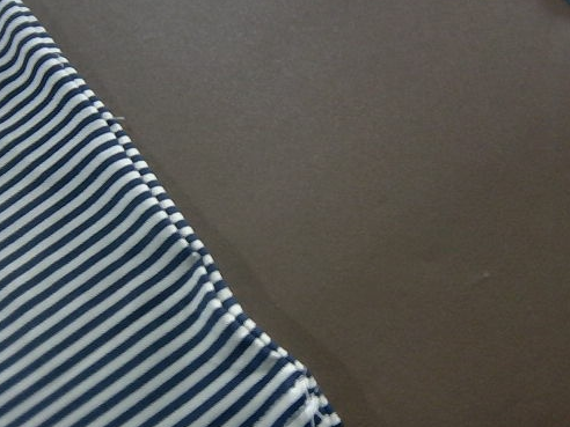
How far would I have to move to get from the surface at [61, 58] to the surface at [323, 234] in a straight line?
Going straight from the surface at [61, 58] to the surface at [323, 234] covers 124 millimetres.
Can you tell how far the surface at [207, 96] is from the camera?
The surface at [207, 96] lies at roughly 197 millimetres from the camera.
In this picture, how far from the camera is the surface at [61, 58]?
Relative to the camera, the surface at [61, 58] sits at a depth of 206 millimetres.
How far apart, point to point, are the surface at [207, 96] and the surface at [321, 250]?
The surface at [321, 250] lies at a distance from the surface at [207, 96] of about 72 millimetres.
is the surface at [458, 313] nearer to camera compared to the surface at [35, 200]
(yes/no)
Yes
